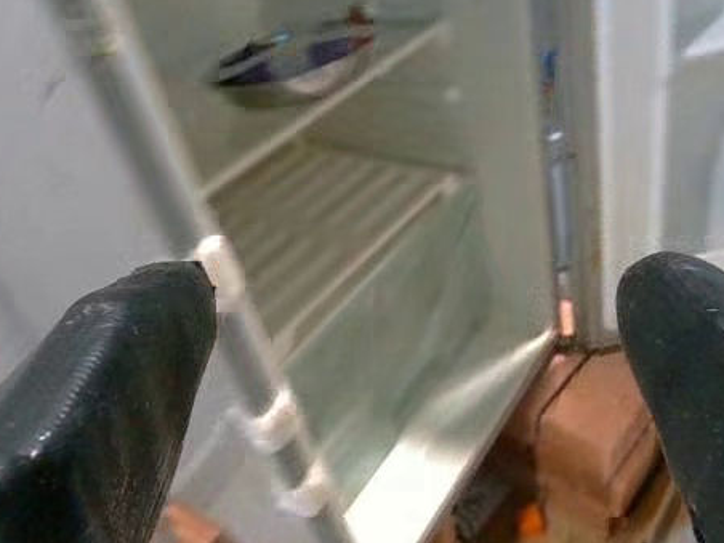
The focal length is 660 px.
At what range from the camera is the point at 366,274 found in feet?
2.086

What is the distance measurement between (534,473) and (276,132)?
625 mm

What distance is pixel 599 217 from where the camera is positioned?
70.5 centimetres

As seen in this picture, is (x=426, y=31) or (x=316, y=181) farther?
(x=316, y=181)

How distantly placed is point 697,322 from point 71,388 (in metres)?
0.070

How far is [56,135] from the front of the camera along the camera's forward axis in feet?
1.063

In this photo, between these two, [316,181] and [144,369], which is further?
[316,181]

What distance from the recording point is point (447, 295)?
2.603ft

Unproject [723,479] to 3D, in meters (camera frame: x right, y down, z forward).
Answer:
(0.041, 0.024, 0.072)

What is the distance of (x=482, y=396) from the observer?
0.790 meters

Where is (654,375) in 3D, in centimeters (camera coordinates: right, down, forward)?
(4.1, 1.4, 8.8)

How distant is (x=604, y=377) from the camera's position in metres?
0.839

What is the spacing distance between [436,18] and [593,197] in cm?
25.5

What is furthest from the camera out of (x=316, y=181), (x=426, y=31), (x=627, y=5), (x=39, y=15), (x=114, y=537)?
(x=316, y=181)

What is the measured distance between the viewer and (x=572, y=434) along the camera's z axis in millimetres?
793

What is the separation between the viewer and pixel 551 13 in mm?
594

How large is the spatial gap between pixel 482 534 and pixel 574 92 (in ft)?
2.004

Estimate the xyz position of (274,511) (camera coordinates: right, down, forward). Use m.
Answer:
(-0.070, 0.195, 0.527)

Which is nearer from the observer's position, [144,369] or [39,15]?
[144,369]

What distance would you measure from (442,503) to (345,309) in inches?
9.84

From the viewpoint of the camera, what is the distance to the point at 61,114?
0.306 metres

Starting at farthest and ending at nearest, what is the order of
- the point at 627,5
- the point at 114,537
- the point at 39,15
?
the point at 627,5 → the point at 39,15 → the point at 114,537

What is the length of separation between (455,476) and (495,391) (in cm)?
12.5
